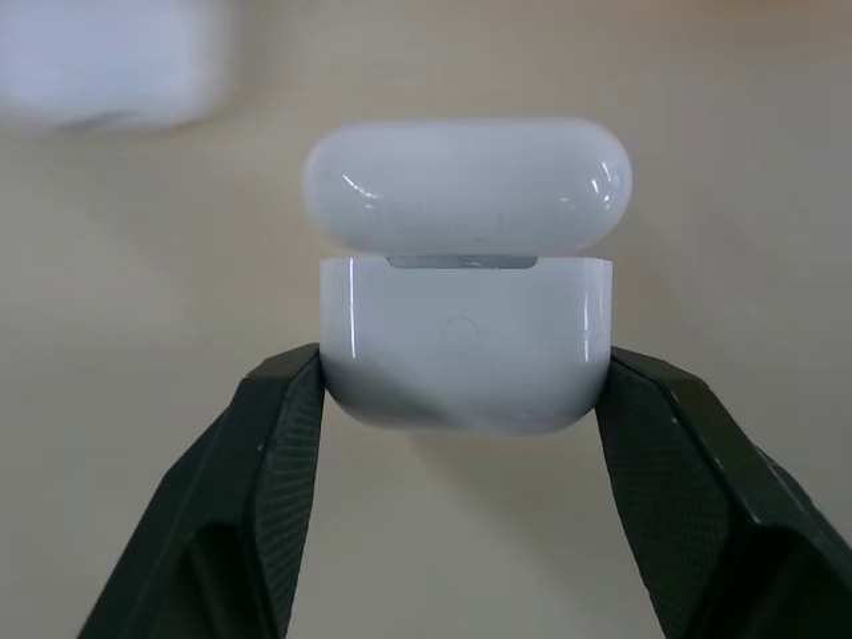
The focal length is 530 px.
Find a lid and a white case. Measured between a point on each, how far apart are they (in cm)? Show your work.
Lid: pixel (466, 184), depth: about 7.8 cm
White case: pixel (466, 357), depth: about 8.5 cm
Difference in the image plane: about 2.6 cm
Depth difference = 8.5 - 7.8 = 0.7 cm
Distance = sqrt(difference in the image plane^2 + depth difference^2) = sqrt(2.6^2 + 0.7^2) = 2.7 cm
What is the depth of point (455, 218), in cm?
7.9
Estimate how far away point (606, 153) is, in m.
0.078
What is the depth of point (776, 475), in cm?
6.2
